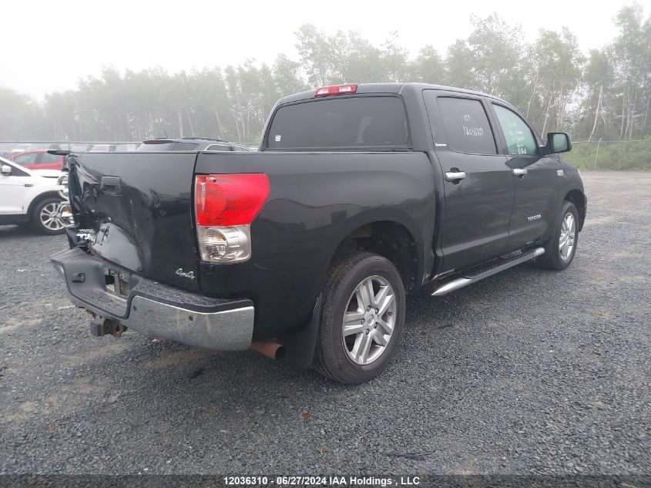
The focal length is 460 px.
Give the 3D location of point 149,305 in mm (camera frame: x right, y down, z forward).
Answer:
(-861, 301, 2232)

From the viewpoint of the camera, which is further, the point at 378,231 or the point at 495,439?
the point at 378,231

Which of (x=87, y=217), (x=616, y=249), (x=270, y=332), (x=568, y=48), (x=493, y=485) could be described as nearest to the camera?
(x=493, y=485)

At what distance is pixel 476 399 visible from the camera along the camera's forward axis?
2670 mm

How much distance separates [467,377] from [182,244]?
1949 millimetres

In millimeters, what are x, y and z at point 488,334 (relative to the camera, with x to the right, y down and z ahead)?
(1279, 715, 3598)

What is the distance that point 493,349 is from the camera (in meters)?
3.33

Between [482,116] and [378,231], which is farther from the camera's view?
[482,116]

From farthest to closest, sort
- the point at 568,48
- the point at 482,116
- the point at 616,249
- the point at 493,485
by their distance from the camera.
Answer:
the point at 568,48 > the point at 616,249 > the point at 482,116 > the point at 493,485

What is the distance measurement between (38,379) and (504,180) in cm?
380

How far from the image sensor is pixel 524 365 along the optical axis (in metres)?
3.09

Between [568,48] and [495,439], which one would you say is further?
[568,48]

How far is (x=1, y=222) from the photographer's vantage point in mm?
7707

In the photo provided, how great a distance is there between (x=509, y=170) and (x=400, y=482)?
2903 mm

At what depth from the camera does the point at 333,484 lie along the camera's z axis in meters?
2.04

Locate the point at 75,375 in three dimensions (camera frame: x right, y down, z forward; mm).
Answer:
(-1642, 866, 3008)

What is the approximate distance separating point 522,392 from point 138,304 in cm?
225

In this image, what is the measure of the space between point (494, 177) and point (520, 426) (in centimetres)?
207

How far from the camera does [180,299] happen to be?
219 centimetres

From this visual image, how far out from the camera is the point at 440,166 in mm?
3250

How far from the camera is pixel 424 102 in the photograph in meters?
3.43

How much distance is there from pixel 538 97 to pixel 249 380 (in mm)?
46745

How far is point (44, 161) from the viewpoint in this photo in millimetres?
14008
